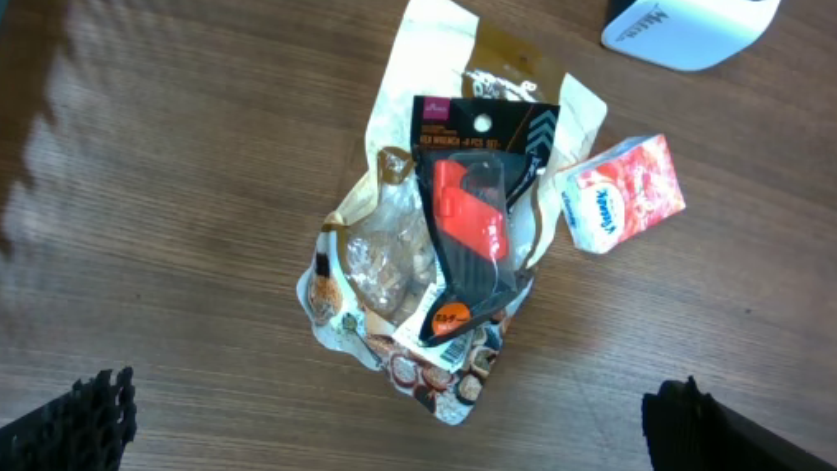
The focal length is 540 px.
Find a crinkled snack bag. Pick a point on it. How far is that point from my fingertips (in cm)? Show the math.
Where the fingertips would meet: at (379, 413), depth ≈ 9.5 cm
Crinkled snack bag: at (374, 282), depth ≈ 28.9 cm
Ahead = object depth − fingertip depth = 28.9 − 9.5 = 19.4 cm
Right of the fingertips ≈ -0.4 cm
Down from the fingertips ≈ -0.2 cm
Straight-line distance = √(ahead² + right² + down²) = √(19.4² + (-0.4)² + (-0.2)²) = 19.4 cm
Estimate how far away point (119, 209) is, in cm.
29.0
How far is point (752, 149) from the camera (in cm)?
39.2
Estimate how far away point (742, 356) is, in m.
0.383
